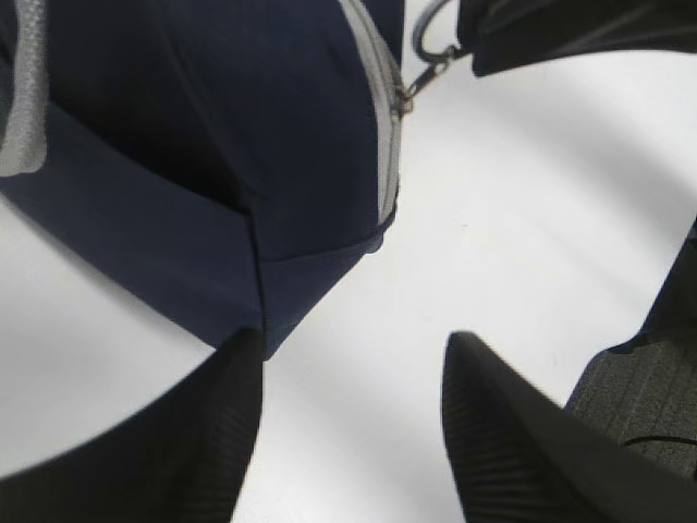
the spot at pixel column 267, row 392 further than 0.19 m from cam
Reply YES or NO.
YES
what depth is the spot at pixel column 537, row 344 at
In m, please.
0.429 m
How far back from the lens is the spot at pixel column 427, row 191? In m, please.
0.454 m
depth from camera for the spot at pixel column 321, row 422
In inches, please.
14.3 in
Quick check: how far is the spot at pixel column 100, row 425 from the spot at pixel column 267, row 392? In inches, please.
4.0 in
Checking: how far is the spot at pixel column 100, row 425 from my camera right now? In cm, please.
32.4 cm
